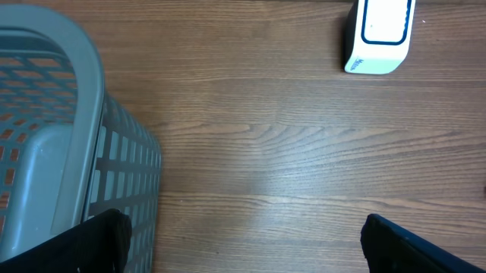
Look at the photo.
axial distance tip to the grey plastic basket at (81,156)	0.06 meters.
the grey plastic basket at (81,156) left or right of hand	Left.
